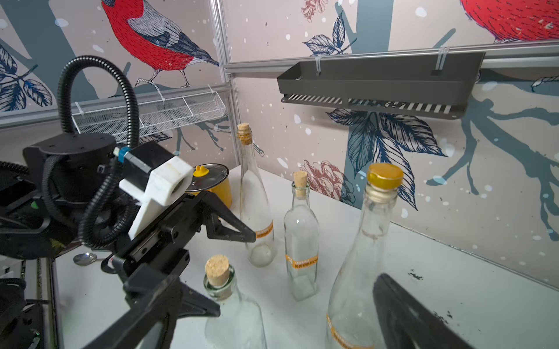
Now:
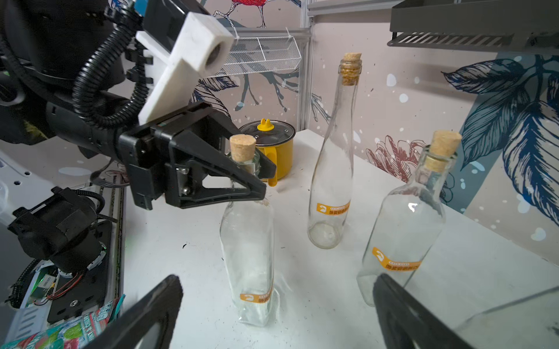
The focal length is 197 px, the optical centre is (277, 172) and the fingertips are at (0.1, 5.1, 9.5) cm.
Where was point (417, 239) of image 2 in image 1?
[309, 241]
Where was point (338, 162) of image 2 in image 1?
[255, 196]
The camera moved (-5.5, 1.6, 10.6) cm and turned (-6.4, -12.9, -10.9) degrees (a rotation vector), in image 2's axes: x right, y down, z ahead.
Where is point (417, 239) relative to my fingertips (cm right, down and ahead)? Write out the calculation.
Same point in image 1: (309, 241)
Lens distortion: small
Without the rotation = (309, 241) rotated by (6.4, 12.9, 10.9) degrees = (343, 229)
Disparity in x = 343 - 417 = -74 px
Pixels from centre = 343 - 277 = 66 px
Depth = (focal length * move right - pixels from centre * move ahead) / disparity = (197 * (-5.5) - 66 * 10.6) / (-74) = (-1083.5 - 699.6) / (-74) = -1783.1 / (-74) = 24.1 cm
Right of the camera ~ 17.2 cm
Down from the camera ~ 7.7 cm
From the fingertips = (right, down, depth) - fingertips = (17.2, 7.7, 24.1) - (0.1, 5.1, 9.5) = (17.1, 2.6, 14.6) cm
Between the fingers? no
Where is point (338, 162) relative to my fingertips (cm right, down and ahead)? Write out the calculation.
Same point in image 1: (255, 196)
Lens distortion: small
Without the rotation = (255, 196) rotated by (6.4, 12.9, 10.9) degrees = (297, 174)
Disparity in x = 297 - 338 = -41 px
Pixels from centre = 297 - 277 = 20 px
Depth = (focal length * move right - pixels from centre * move ahead) / disparity = (197 * (-5.5) - 20 * 10.6) / (-41) = (-1083.5 - 212) / (-41) = -1295.5 / (-41) = 31.6 cm
Right of the camera = (x - centre x) * depth / focal length = (338 - 277) * 31.6 / 197 = 9.8 cm
Down from the camera = (y - centre y) * depth / focal length = (162 - 172) * 31.6 / 197 = -1.6 cm
From the fingertips = (right, down, depth) - fingertips = (9.8, -1.6, 31.6) - (0.1, 5.1, 9.5) = (9.7, -6.7, 22.1) cm
Between the fingers? no
